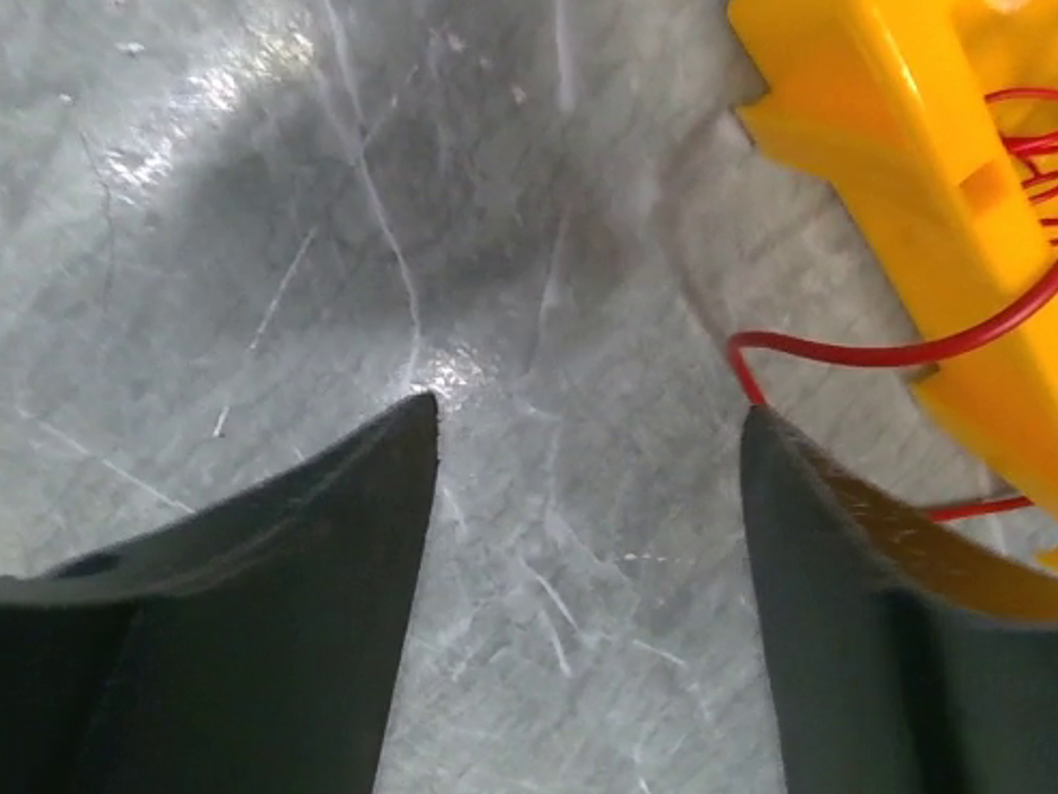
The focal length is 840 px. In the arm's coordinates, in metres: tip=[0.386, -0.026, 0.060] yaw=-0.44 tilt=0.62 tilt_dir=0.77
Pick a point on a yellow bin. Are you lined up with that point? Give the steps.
Yellow bin: pixel (898, 16)
Spot straight below the gripper: (547, 337)
Offset right in the image ≈ 0.034 m
Offset up in the image ≈ 0.068 m
Image right, in the arm's axes = (cos(yaw), sin(yaw)) = (cos(-0.44), sin(-0.44)) = (0.905, -0.426)
Image up, in the arm's axes = (-sin(yaw), cos(yaw)) = (0.426, 0.905)
Move = offset right × image right + offset up × image up = 0.034 × (0.905, -0.426) + 0.068 × (0.426, 0.905) = (0.060, 0.047) m
Target = tip + move = (0.386, -0.026) + (0.060, 0.047) = (0.446, 0.021) m
Length of the move = √(0.060² + 0.047²) = 0.076 m
Lined up (within 0.02 m)? 0.076 ≥ 0.02, so no
